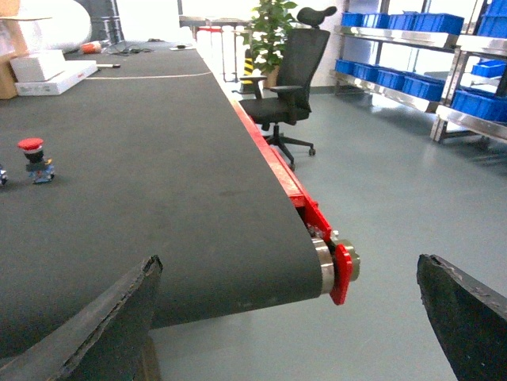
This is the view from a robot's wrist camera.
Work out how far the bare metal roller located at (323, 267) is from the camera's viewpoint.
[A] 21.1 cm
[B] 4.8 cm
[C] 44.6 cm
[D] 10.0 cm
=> [C] 44.6 cm
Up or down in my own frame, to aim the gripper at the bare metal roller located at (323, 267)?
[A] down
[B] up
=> [A] down
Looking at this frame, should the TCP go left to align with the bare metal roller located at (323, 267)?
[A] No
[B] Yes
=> [A] No
